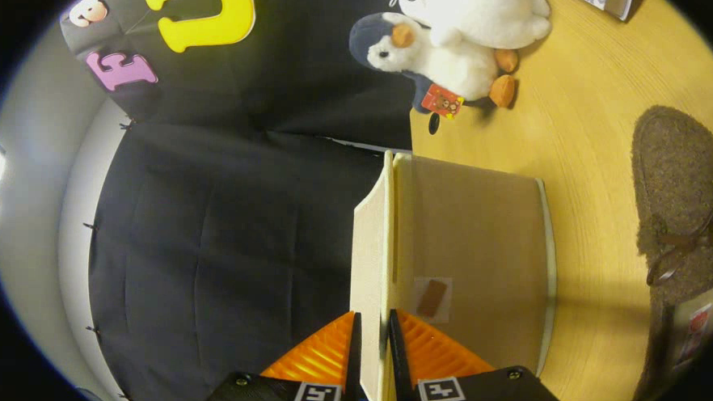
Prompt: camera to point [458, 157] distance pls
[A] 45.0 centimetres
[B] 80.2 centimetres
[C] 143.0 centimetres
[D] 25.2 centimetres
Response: [A] 45.0 centimetres

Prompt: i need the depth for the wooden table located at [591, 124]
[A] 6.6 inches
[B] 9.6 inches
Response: [A] 6.6 inches

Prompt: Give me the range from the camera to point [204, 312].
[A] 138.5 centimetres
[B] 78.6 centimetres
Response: [B] 78.6 centimetres

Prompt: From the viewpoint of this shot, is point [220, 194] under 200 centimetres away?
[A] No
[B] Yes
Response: [B] Yes

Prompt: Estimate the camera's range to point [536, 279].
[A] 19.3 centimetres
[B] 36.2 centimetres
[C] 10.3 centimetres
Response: [A] 19.3 centimetres

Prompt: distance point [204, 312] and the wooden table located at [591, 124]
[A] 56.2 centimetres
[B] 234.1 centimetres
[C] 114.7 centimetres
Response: [C] 114.7 centimetres

